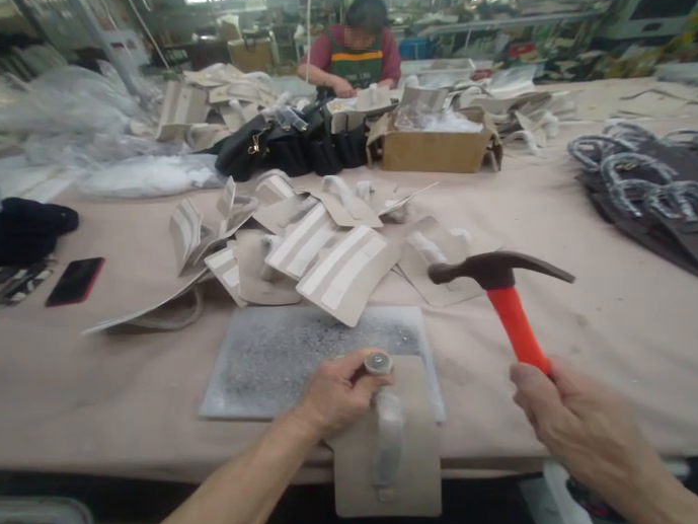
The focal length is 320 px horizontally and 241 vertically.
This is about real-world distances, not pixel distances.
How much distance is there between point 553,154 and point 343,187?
2.394ft

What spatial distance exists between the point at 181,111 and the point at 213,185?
45.7cm

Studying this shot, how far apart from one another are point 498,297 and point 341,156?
768mm

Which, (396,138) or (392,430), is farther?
(396,138)

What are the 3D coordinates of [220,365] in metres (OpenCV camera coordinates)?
(-0.181, 0.194, 0.444)

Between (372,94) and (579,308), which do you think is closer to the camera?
(579,308)

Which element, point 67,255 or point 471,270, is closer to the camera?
point 471,270

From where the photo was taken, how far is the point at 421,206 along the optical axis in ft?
2.52

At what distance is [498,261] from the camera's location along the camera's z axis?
28.4 cm

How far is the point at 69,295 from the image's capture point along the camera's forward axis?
58.0 cm

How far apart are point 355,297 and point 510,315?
10.15 inches

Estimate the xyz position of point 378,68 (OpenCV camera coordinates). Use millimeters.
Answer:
(143, -1289, 1577)

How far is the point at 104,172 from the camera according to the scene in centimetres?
91.2

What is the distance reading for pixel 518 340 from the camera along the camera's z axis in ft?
0.94

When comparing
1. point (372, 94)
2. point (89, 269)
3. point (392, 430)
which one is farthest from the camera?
point (372, 94)

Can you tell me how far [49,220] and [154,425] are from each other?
68.5 centimetres

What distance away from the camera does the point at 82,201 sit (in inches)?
33.03

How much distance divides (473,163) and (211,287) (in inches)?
30.02

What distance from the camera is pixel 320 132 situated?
2.673 feet

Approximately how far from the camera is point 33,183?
33.35 inches

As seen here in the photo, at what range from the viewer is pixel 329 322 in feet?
1.63

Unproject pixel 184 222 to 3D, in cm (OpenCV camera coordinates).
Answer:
(-36.9, -11.8, 68.6)

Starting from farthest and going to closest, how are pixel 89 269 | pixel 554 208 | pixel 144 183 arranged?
pixel 144 183
pixel 554 208
pixel 89 269
